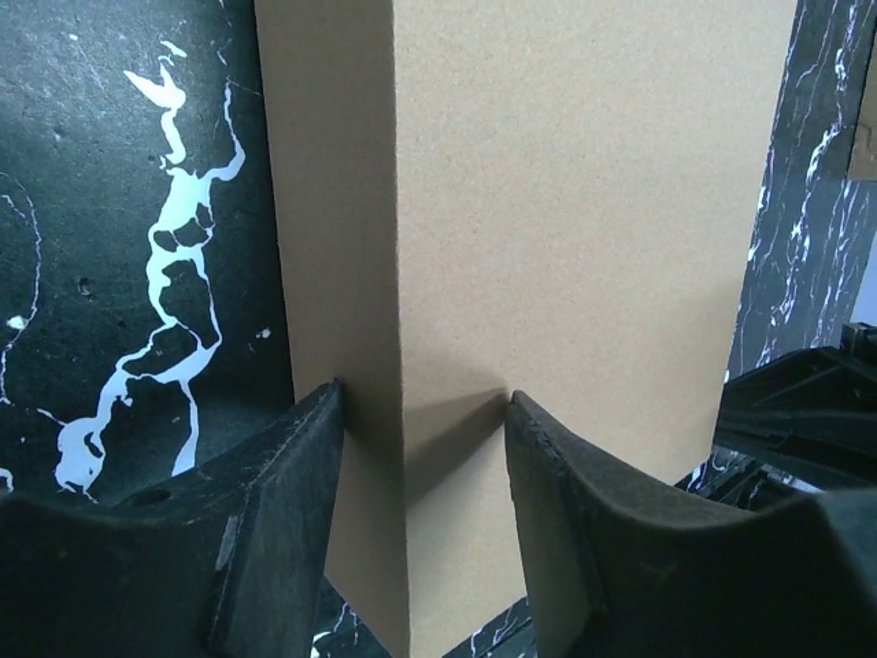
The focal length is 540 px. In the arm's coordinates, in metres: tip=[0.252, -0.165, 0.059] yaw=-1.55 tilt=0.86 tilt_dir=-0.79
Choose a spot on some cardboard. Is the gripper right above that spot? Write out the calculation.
Cardboard: at (515, 184)
Where the gripper would land: (421, 400)
Error right in the picture ≈ 0.013 m
Error up in the picture ≈ 0.059 m
Picture right, in the arm's axes = (cos(yaw), sin(yaw)) = (cos(-1.55), sin(-1.55)) = (0.021, -1.000)
Picture up, in the arm's axes = (-sin(yaw), cos(yaw)) = (1.000, 0.021)
Move = error right * picture right + error up * picture up = 0.013 * (0.021, -1.000) + 0.059 * (1.000, 0.021) = (0.059, -0.012) m
Target = tip + move = (0.252, -0.165) + (0.059, -0.012) = (0.311, -0.177) m
Length of the move = sqrt(0.059^2 + (-0.012)^2) = 0.060 m
Lined up (within 0.02 m)? 0.060 >= 0.02, so no
